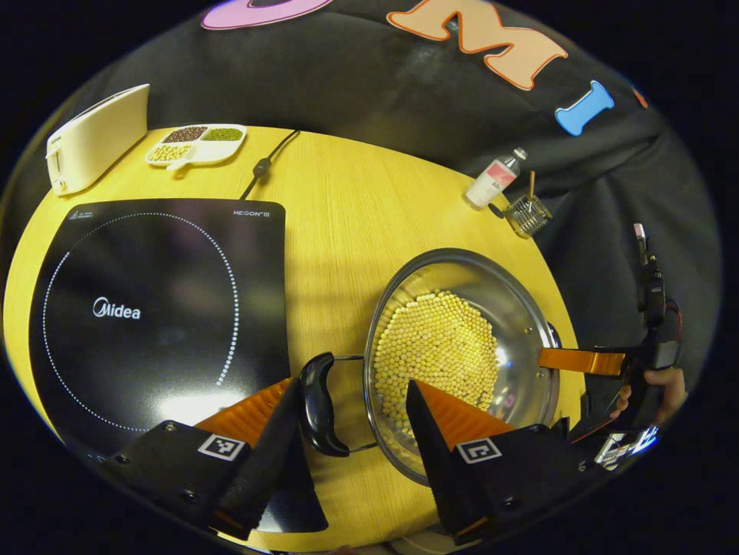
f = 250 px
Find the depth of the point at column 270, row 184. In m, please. I'd say 0.312 m.
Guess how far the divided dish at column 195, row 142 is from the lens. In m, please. Maybe 0.279 m.
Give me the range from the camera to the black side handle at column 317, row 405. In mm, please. Its depth is about 119 mm.
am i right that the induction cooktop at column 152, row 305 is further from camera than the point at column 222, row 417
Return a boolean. true
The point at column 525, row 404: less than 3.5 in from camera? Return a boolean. false
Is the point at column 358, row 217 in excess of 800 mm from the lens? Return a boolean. false
